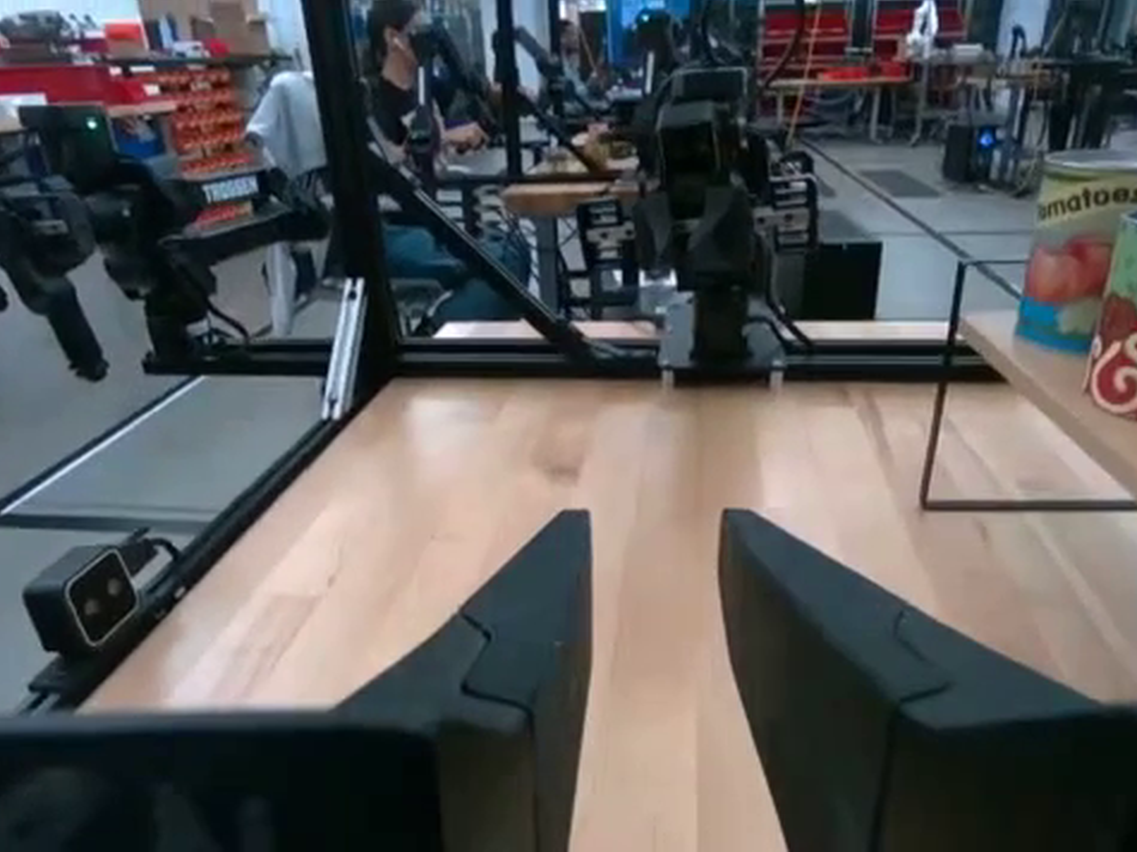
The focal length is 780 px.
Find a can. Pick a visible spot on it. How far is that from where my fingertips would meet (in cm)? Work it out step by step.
Where the fingertips would meet: at (666, 548), depth ≈ 10.9 cm
Can: at (1102, 183), depth ≈ 37.6 cm
Ahead = object depth - fingertip depth = 37.6 - 10.9 = 26.7 cm
Right of the fingertips ≈ 24.0 cm
Down from the fingertips ≈ -13.3 cm
Distance = √(ahead² + right² + down²) = √(26.7² + 24.0² + (-13.3)²) = 38.3 cm
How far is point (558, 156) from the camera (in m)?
2.29
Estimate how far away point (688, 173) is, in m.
0.59
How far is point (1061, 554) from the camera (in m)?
0.49
